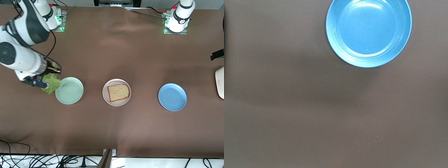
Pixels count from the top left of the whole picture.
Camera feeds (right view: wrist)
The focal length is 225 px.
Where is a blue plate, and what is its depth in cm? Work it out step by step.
Location: (368, 23)
Edges: (325, 23), (411, 23)
Apparent span = 411 - 325 = 86 px
Actual span ≈ 20.0 cm
Distance from the camera = focal length · actual span / apparent span = 225 · 20.0 / 86 = 52.3 cm
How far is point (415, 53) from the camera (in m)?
0.568
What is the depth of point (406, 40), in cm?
52.9
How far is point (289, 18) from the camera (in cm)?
53.9
